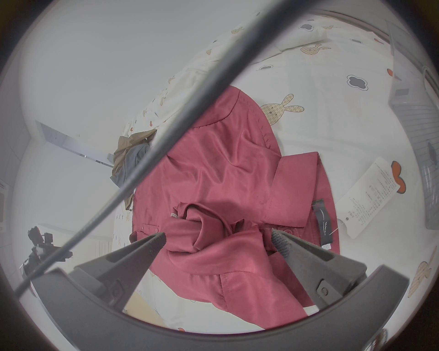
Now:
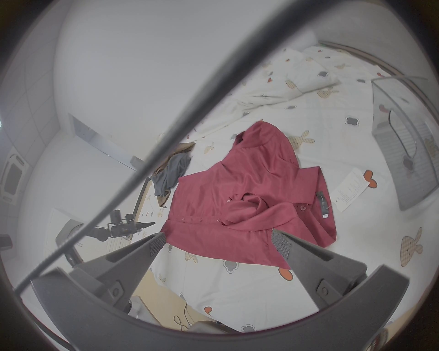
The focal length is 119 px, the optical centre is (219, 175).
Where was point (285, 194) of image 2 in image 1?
[256, 204]
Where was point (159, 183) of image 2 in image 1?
[119, 184]
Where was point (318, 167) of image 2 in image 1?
[316, 154]
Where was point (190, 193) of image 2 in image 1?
[147, 194]
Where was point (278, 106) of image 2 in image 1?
[248, 69]
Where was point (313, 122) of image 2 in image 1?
[299, 83]
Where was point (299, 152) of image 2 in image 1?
[280, 128]
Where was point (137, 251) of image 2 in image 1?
on the gripper
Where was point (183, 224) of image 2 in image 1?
[143, 233]
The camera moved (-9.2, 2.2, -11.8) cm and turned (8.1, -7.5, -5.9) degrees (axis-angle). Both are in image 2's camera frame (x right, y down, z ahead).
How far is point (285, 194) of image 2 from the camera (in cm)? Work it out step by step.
Match in image 1: (256, 204)
Lens distortion: too large to triangulate
Depth ≈ 25.7 cm
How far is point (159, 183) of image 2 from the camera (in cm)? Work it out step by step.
Match in image 1: (119, 184)
Lens distortion: too large to triangulate
Depth ≈ 70.4 cm
